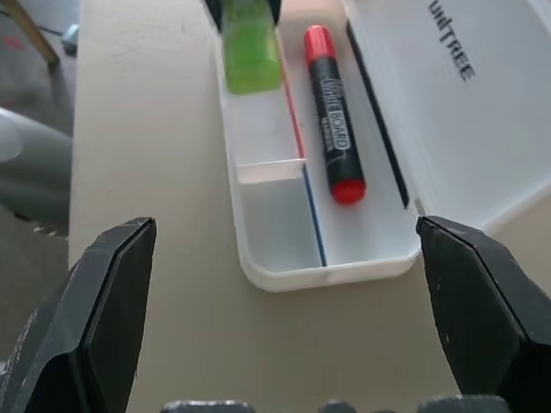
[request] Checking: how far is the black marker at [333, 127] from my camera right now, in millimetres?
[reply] 247 millimetres.
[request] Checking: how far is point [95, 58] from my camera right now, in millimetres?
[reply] 290 millimetres.
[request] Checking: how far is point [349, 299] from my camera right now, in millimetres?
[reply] 218 millimetres.
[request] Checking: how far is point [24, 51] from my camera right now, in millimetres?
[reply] 1315 millimetres.
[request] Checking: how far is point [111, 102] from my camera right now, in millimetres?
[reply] 273 millimetres.
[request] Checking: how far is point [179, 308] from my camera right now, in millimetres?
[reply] 212 millimetres.
